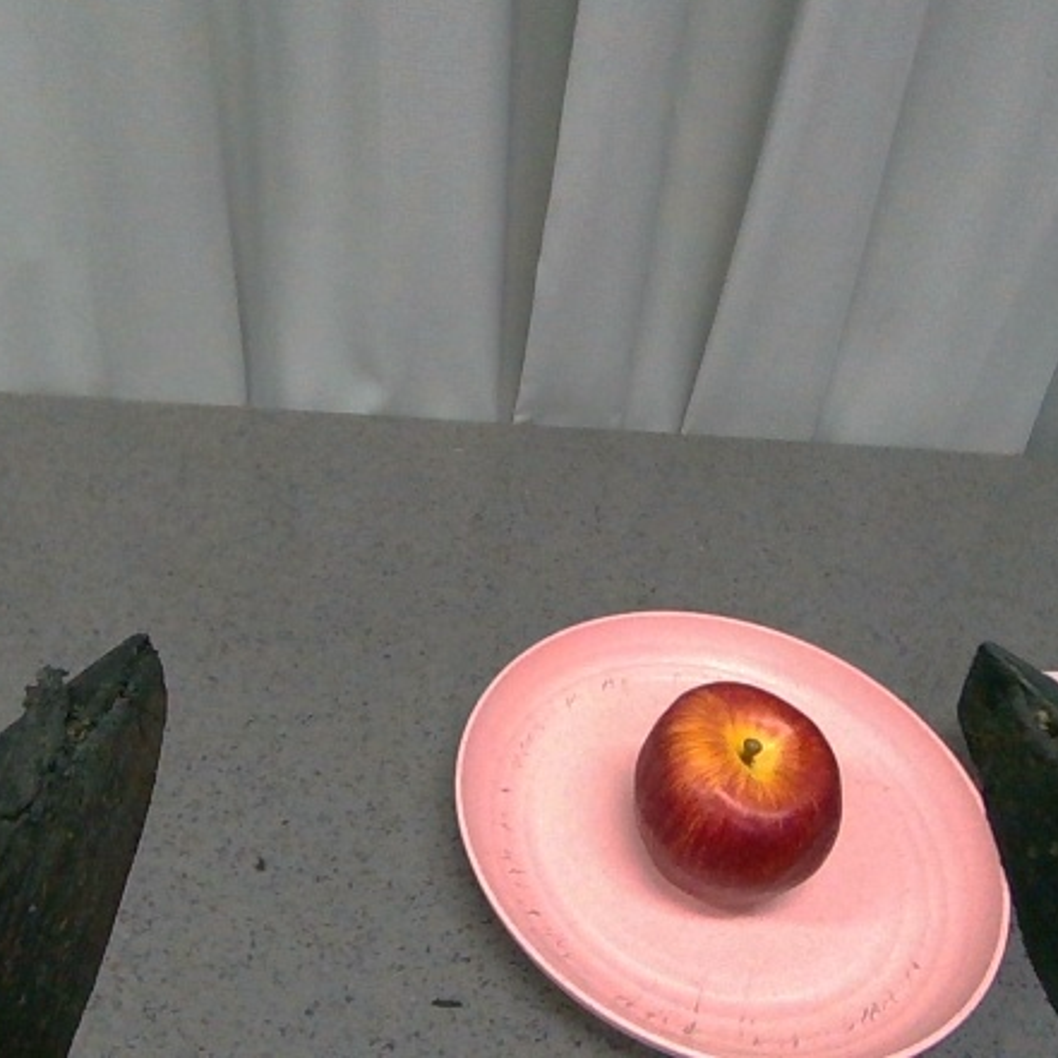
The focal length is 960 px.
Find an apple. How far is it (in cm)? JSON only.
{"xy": [737, 776], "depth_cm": 35.0}
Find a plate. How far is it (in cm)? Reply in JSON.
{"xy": [869, 960], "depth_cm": 36.5}
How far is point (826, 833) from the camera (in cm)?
34.8
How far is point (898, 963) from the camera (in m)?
0.364
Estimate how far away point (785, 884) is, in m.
0.348
